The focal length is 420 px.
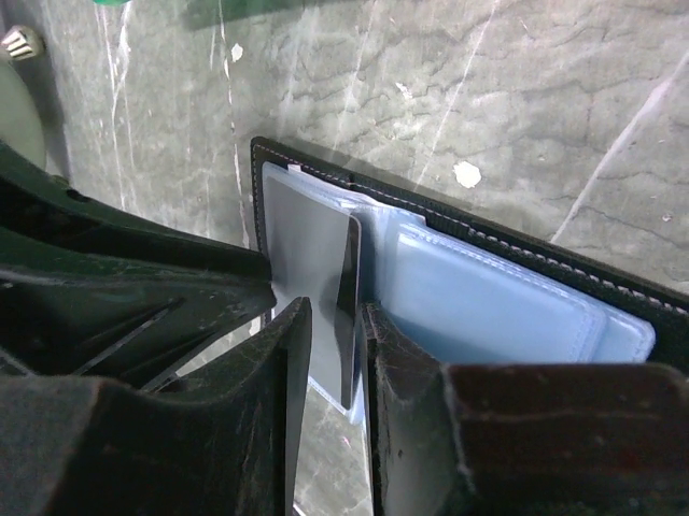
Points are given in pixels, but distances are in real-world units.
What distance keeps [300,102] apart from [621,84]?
0.10 metres

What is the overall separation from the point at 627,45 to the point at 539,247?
44 mm

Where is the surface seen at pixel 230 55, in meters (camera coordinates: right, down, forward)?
(-0.050, -0.082, 0.171)

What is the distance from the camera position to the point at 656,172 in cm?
8.2

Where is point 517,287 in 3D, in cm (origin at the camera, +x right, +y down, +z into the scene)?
(4.1, 0.8, 10.4)

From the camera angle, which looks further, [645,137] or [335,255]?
[335,255]

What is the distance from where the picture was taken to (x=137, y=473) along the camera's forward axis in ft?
0.12

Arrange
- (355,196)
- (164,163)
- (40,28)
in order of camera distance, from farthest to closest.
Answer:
(40,28) > (164,163) > (355,196)

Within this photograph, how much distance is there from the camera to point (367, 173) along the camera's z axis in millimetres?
137

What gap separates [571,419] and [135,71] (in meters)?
0.28

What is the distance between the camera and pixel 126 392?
3.4cm

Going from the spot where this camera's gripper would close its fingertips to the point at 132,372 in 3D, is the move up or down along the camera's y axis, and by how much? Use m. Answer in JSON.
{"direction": "down", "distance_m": 0.029}

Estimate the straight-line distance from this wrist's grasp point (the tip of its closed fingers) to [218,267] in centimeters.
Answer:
5.8

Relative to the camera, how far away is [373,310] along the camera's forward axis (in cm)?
12.8

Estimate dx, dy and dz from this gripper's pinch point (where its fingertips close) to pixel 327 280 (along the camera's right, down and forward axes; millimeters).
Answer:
(-6, -8, 4)

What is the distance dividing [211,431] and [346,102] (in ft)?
0.36

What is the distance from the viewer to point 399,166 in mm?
126

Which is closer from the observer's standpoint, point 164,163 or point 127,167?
point 164,163

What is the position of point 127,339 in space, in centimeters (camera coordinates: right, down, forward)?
(-8.2, 3.1, 15.4)

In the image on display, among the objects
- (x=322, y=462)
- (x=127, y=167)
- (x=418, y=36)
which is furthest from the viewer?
(x=127, y=167)

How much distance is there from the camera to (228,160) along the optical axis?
19.7 cm

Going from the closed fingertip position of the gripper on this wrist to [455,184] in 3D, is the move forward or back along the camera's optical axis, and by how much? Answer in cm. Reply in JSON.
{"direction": "back", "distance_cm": 3.5}

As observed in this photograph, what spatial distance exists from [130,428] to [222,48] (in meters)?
0.18

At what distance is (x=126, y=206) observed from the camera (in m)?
0.33

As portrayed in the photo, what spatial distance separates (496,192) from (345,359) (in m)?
0.09

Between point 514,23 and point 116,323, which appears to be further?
point 116,323

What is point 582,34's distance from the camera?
8.4 centimetres
